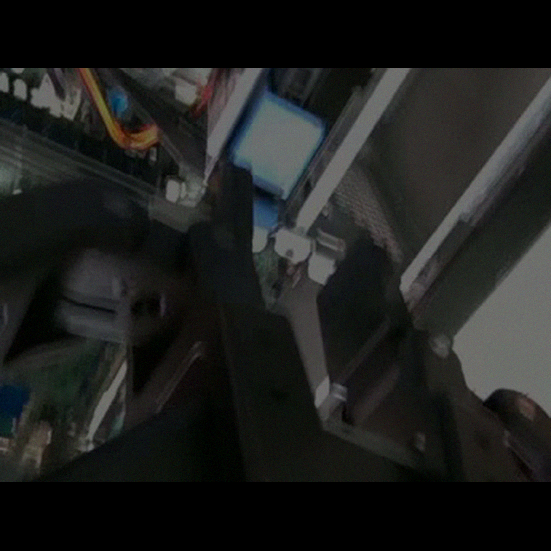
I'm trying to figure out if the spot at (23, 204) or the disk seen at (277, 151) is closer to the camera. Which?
the spot at (23, 204)
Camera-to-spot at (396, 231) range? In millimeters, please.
about 278 mm
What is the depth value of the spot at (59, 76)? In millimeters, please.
about 271 mm
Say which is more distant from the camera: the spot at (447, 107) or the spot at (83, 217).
the spot at (447, 107)
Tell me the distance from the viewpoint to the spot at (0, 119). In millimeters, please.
about 316 mm
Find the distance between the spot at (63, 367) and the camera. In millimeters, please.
about 419 mm
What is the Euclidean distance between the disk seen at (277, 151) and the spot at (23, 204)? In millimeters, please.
about 118 mm
